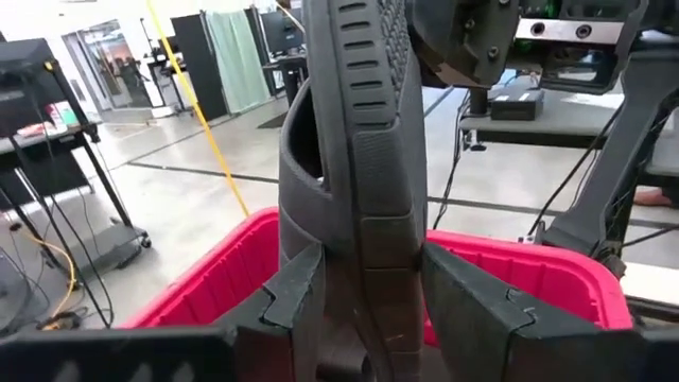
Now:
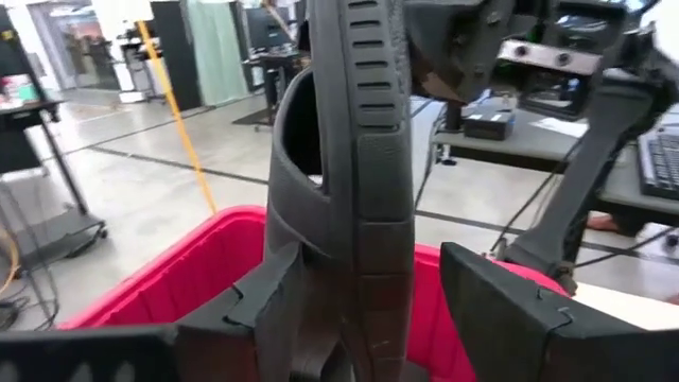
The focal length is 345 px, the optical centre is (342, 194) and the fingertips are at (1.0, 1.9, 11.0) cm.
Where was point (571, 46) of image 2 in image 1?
[593, 15]
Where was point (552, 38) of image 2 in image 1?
[572, 10]
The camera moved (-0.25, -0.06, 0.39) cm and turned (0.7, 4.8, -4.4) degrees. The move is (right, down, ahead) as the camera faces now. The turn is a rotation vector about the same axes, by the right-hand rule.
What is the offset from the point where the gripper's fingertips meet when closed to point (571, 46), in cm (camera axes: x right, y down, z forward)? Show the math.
Same point in image 1: (593, 15)
Lens distortion: small
Without the rotation = (593, 15) rotated by (-0.7, -4.8, 4.4) degrees = (562, 48)
Shift in x = 562 - 571 = -9 px, too small to triangulate
Depth by eye ≈ 18.0 cm
Right of the camera ≈ 12.1 cm
Down from the camera ≈ -7.9 cm
Offset = (right, down, depth) - fingertips = (12.1, -7.9, 18.0) - (1.0, 1.9, 11.0) = (11.1, -9.8, 7.0) cm
Between the fingers? no
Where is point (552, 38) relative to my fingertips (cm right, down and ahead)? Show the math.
Same point in image 1: (572, 10)
Lens distortion: small
Without the rotation = (572, 10) rotated by (-0.7, -4.8, 4.4) degrees = (543, 41)
Shift in x = 543 - 552 = -9 px, too small to triangulate
Depth by eye ≈ 18.3 cm
Right of the camera ≈ 11.3 cm
Down from the camera ≈ -8.4 cm
Offset = (right, down, depth) - fingertips = (11.3, -8.4, 18.3) - (1.0, 1.9, 11.0) = (10.3, -10.3, 7.3) cm
Between the fingers? no
